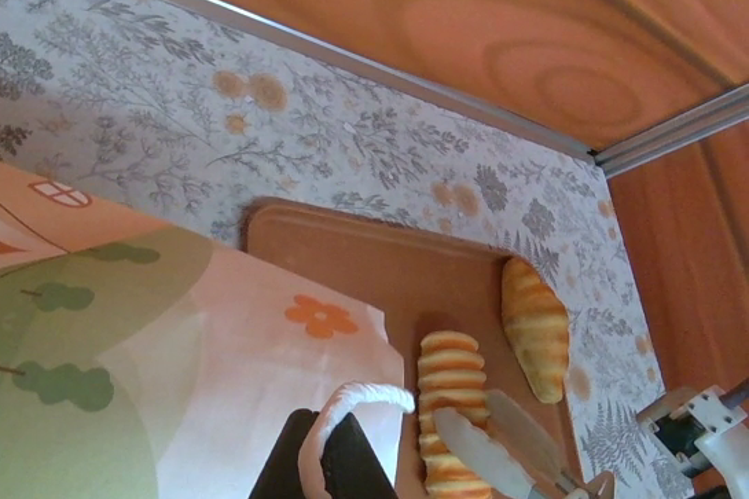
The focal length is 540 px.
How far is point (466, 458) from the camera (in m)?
0.402
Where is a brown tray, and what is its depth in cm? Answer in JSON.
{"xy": [433, 282], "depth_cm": 52.8}
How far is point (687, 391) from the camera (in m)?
0.306
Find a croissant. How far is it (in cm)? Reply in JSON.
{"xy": [533, 312], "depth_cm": 54.0}
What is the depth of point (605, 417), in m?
0.625
